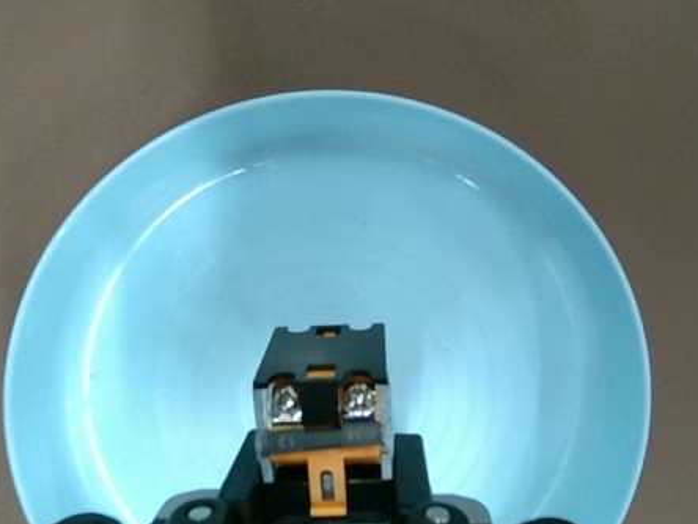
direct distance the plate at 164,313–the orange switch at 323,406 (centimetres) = 7.8
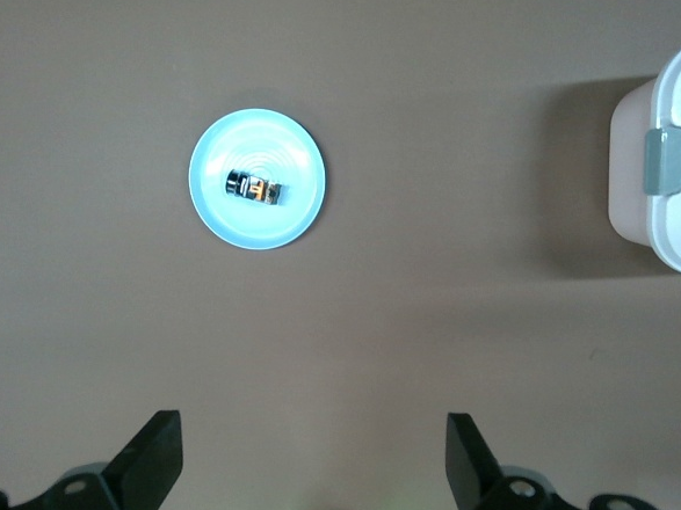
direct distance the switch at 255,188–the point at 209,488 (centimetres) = 47.4
